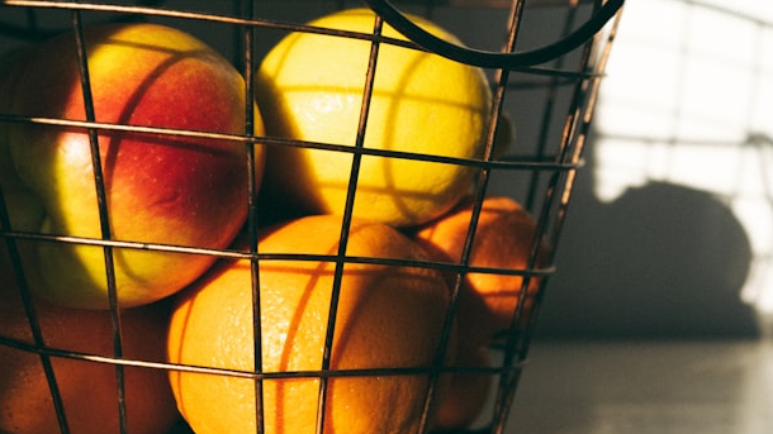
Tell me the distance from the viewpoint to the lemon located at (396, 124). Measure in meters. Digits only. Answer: 0.470
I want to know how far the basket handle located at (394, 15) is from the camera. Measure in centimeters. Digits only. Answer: 42.4
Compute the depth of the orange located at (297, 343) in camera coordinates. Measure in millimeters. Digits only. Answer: 438
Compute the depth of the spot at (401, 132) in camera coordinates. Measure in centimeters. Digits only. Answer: 47.1
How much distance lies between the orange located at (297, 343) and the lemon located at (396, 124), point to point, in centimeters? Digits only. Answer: 7.0
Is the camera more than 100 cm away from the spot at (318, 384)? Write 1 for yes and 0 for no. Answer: 0
